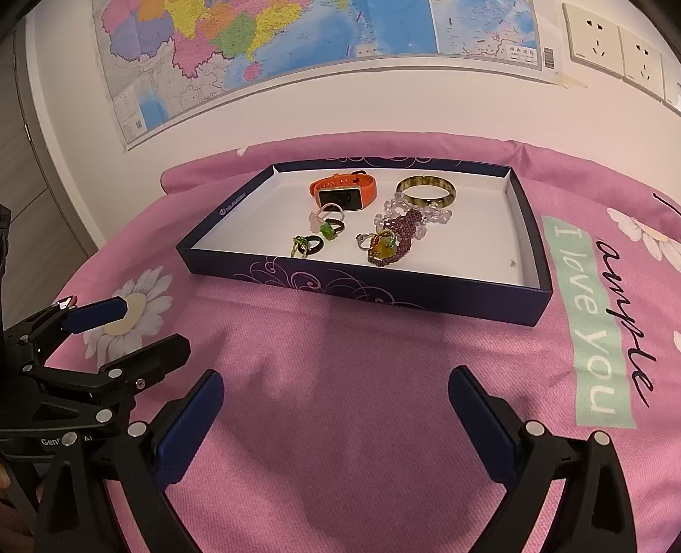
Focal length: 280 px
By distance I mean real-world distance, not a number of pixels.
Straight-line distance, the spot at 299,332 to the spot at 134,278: 24.2cm.
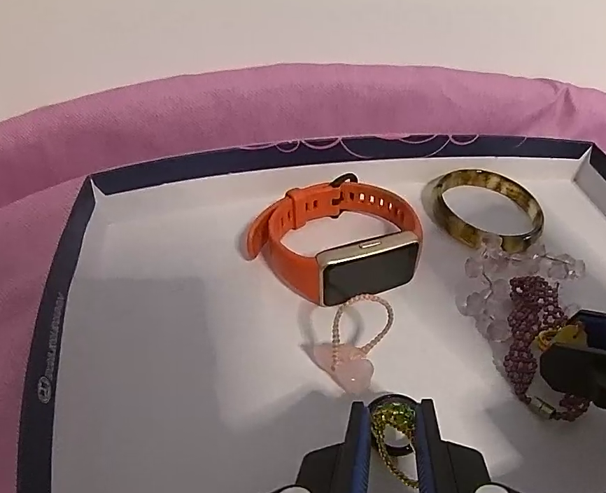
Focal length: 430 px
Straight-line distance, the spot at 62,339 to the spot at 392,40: 25.4cm.
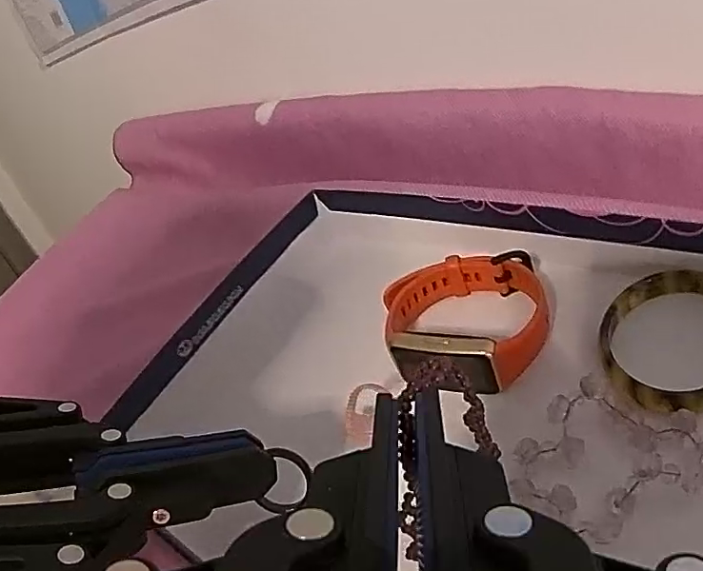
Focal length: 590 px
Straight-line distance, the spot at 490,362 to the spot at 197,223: 27.5cm.
